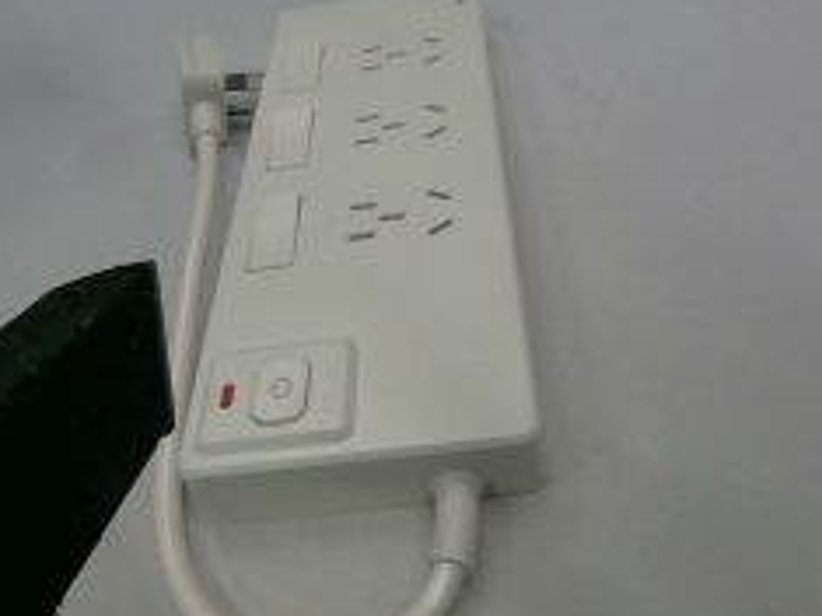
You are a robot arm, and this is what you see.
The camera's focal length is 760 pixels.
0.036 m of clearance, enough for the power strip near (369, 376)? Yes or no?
no
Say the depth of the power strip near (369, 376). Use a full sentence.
Along the camera's viewing axis, the power strip near (369, 376) is 0.185 m out.
